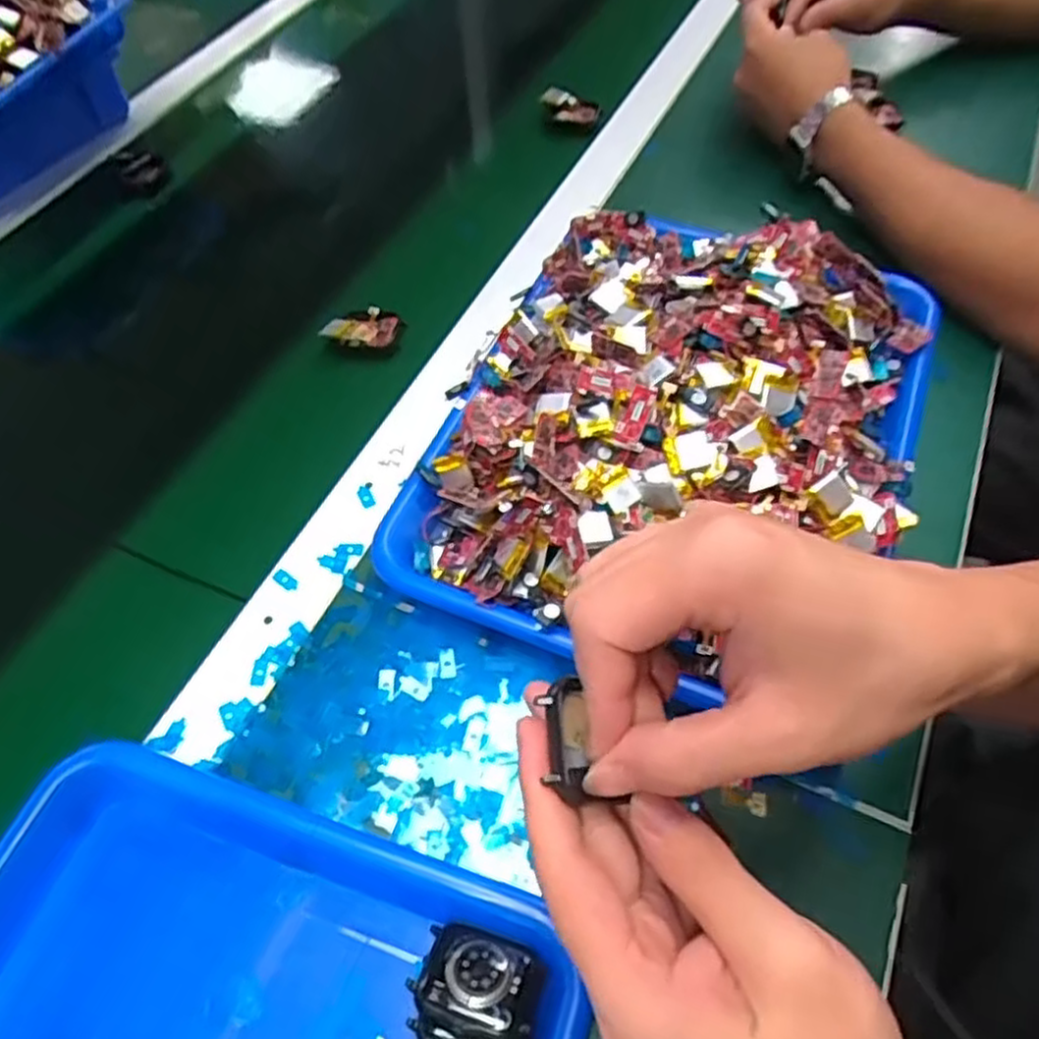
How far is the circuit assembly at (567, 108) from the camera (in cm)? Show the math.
Edge pixels: (539, 98), (597, 123)
Physical size ≈ 5.8 cm
Apparent size = √((597 - 539)² + (123 - 98)²) = 63 px
Focal length ≈ 750 px
Distance = focal length × physical size / apparent size = 750 × 5.8 / 63 = 69.0 cm
